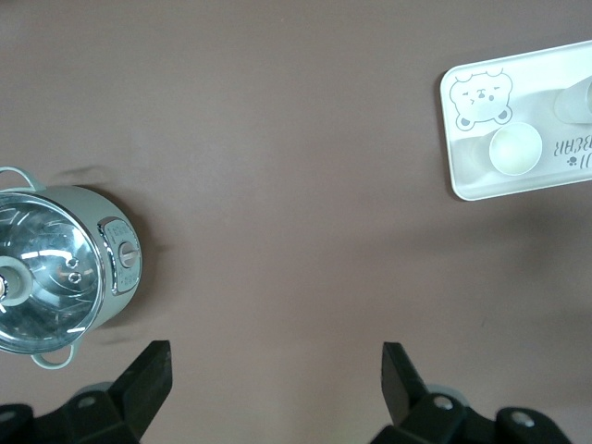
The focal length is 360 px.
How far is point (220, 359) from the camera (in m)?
0.67
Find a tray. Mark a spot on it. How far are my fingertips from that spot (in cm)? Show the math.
Where the fingertips would meet: at (276, 361), depth ≈ 16.4 cm
Tray: at (518, 188), depth ≈ 60.6 cm
Ahead = object depth − fingertip depth = 60.6 − 16.4 = 44.2 cm
Right of the fingertips ≈ 38.4 cm
Down from the fingertips ≈ -12.7 cm
Distance = √(ahead² + right² + down²) = √(44.2² + 38.4² + (-12.7)²) = 59.9 cm
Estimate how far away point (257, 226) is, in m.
0.63
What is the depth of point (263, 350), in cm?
66.3
